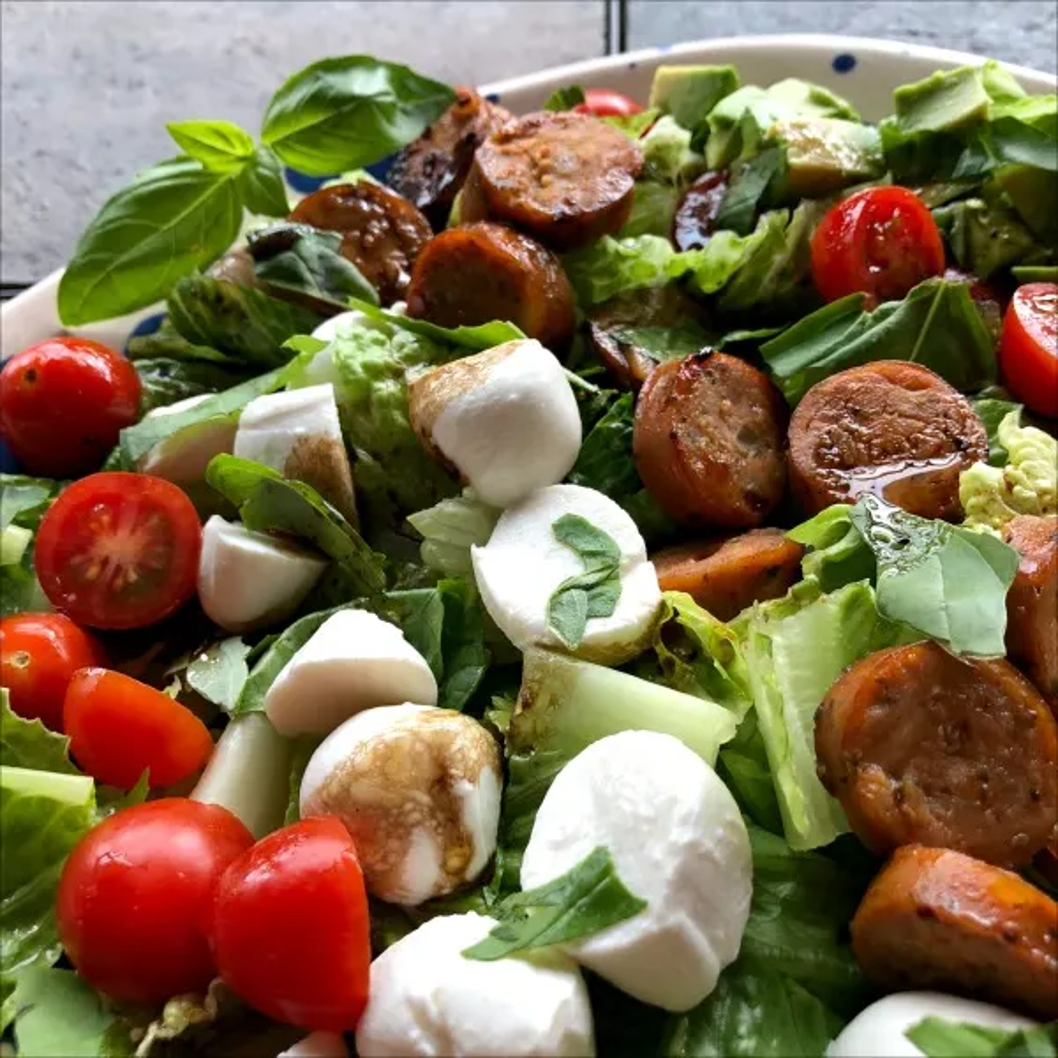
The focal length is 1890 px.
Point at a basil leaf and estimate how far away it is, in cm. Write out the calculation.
Position in the image: (887, 337)
Endpoints: (760, 351), (986, 328)
Size in the image = √((986 − 760)² + (351 − 328)²) = 227 px
Physical size ≈ 3.2 cm
Distance = focal length × physical size / size in the image = 1890 × 3.2 / 227 = 26.6 cm
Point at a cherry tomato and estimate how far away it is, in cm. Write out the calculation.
Position in the image: (297, 926)
Endpoints: (288, 827), (304, 1027)
Size in the image = √((304 − 288)² + (1027 − 827)²) = 201 px
Physical size ≈ 2.1 cm
Distance = focal length × physical size / size in the image = 1890 × 2.1 / 201 = 19.7 cm
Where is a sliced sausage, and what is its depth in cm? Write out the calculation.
Position in the image: (940, 753)
Endpoints: (822, 704), (1057, 804)
Size in the image = √((1057 − 822)² + (804 − 704)²) = 255 px
Physical size ≈ 2.8 cm
Distance = focal length × physical size / size in the image = 1890 × 2.8 / 255 = 20.8 cm
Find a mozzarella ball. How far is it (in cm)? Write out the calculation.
Position in the image: (653, 863)
Endpoints: (607, 739), (699, 1000)
Size in the image = √((699 − 607)² + (1000 − 739)²) = 277 px
Physical size ≈ 3.0 cm
Distance = focal length × physical size / size in the image = 1890 × 3.0 / 277 = 20.5 cm
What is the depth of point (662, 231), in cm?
29.7
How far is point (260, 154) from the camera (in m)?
0.303
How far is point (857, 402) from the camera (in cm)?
24.6
